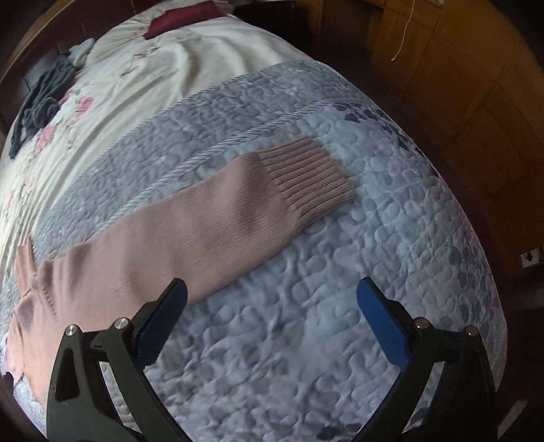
Which lies at a shorter distance from the camera: the spot at pixel <111, 134> or the spot at pixel <260, 351>? Format: JSON

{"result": "spot at pixel <260, 351>"}

Let me know the depth of the spot at pixel <225, 163>. I need it in mm. Format: JSON

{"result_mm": 206}

camera to the spot at pixel <262, 162> distance pls
I need it in mm. Format: JSON

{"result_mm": 192}

